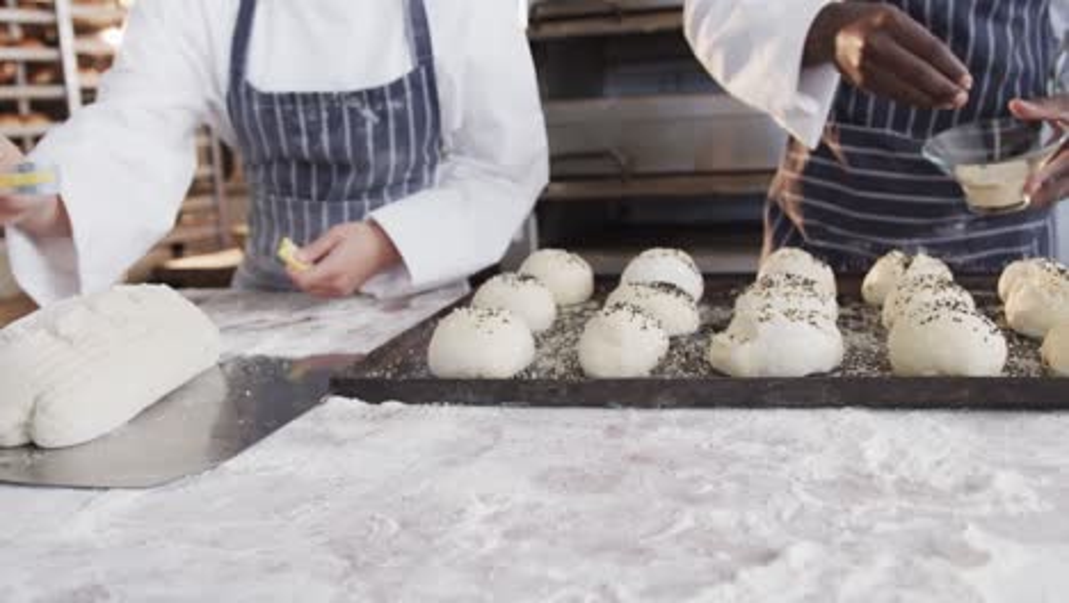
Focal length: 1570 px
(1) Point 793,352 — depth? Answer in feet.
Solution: 3.5 feet
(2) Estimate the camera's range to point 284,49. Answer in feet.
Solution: 4.6 feet
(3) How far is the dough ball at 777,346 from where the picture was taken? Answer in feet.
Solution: 3.5 feet
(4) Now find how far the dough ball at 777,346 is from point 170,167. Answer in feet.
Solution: 2.0 feet
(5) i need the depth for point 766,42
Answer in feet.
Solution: 4.3 feet
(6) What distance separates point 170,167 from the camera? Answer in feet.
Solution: 4.6 feet
